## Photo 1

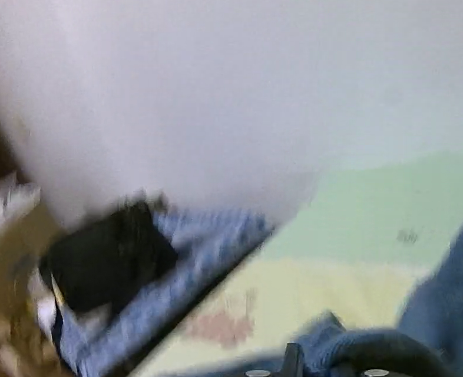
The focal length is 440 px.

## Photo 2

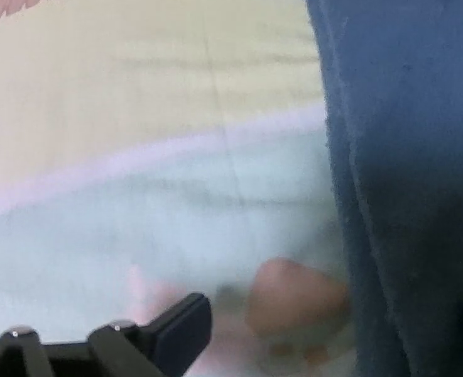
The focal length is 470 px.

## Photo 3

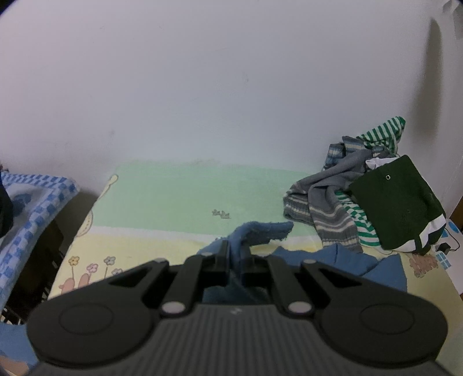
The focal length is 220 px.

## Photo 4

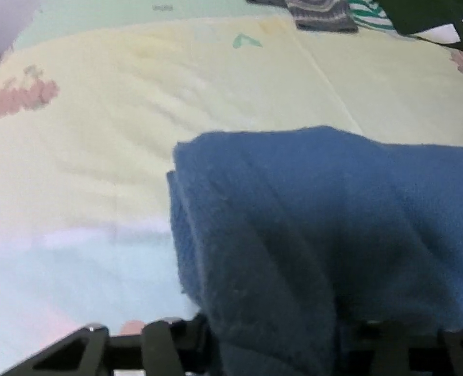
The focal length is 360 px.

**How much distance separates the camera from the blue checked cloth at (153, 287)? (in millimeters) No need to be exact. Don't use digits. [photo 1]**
seven hundred seventy-seven millimetres

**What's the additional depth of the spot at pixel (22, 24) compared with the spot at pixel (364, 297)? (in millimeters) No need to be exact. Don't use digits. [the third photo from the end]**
one hundred sixty-five millimetres

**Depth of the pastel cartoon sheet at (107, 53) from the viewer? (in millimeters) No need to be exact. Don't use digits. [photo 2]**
two hundred seventy-two millimetres

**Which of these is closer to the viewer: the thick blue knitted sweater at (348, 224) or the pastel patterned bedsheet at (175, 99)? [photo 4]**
the thick blue knitted sweater

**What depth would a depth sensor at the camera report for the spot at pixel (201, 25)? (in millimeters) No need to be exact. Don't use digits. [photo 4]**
four hundred thirty-seven millimetres

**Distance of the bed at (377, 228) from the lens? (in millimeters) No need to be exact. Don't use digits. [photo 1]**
five hundred forty-four millimetres

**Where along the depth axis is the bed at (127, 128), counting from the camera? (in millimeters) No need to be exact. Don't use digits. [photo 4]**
three hundred thirteen millimetres

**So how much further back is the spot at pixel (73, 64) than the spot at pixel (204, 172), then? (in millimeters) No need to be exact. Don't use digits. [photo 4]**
two hundred forty-one millimetres

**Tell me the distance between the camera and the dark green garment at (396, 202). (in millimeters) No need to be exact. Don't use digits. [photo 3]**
three hundred seventy-one millimetres

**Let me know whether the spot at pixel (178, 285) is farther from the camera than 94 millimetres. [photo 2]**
yep

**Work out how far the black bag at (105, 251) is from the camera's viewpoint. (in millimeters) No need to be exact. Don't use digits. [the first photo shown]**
seven hundred eighty-six millimetres

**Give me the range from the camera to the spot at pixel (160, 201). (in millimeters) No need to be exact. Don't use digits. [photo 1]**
one thousand two hundred fifty-five millimetres

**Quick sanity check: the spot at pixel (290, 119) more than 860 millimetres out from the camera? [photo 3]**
nope

